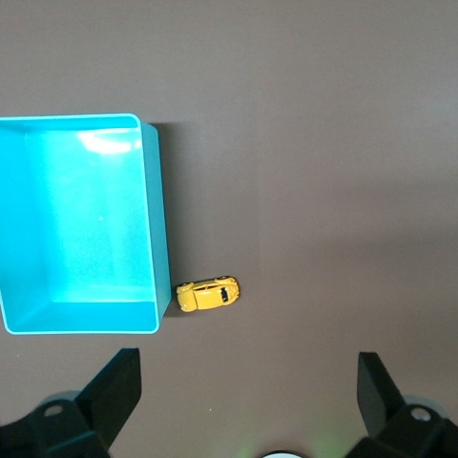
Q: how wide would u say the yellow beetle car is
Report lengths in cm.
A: 4.9 centimeters
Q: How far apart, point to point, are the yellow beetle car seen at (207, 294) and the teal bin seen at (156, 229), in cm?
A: 14.2 centimeters
